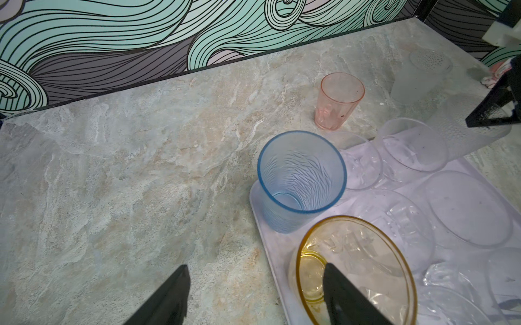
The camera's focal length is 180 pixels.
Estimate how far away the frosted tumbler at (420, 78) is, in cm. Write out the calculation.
True size ≈ 6.9 cm
Opposite edges: (403, 63), (432, 88)
Apparent size = √((432 − 403)² + (88 − 63)²) = 38 px
Distance = focal length × true size / apparent size = 180 × 6.9 / 38 = 32.7 cm
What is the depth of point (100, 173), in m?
0.339
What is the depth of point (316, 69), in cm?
46.2
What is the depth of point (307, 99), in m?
0.416
